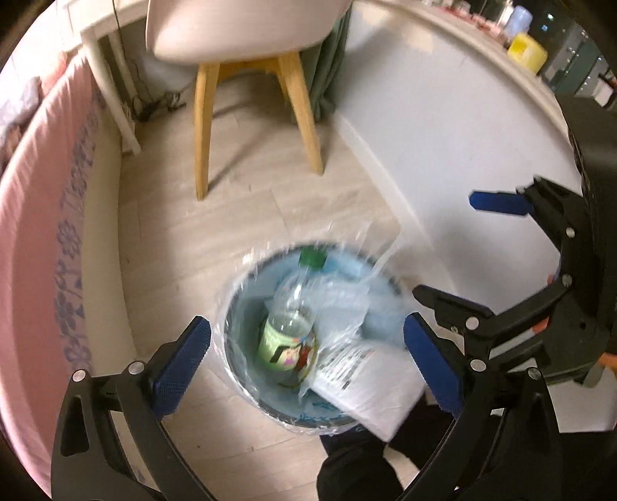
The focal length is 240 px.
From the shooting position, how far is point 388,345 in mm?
280

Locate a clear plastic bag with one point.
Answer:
(246, 308)

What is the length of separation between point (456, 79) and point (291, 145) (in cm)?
59.2

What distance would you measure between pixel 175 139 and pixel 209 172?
26.4cm

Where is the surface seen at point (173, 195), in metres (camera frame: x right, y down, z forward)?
(-0.426, -0.176, 0.660)

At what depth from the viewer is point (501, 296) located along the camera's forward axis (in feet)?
1.347

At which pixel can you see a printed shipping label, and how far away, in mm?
[366,385], 248 mm

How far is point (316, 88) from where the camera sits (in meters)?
0.673

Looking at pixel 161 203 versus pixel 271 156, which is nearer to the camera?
pixel 161 203

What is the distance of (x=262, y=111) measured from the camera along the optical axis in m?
0.843

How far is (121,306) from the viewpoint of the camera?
49.3 centimetres

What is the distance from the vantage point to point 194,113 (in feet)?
2.668

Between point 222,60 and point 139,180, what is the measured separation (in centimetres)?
55.5

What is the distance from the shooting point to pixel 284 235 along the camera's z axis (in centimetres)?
65.6

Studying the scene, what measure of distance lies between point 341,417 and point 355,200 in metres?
0.617

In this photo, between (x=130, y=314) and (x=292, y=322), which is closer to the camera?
(x=292, y=322)

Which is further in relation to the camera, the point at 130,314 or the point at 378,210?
the point at 378,210

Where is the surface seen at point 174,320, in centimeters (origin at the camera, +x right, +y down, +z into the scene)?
(-34.9, 18.4, 53.3)

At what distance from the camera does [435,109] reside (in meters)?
0.409
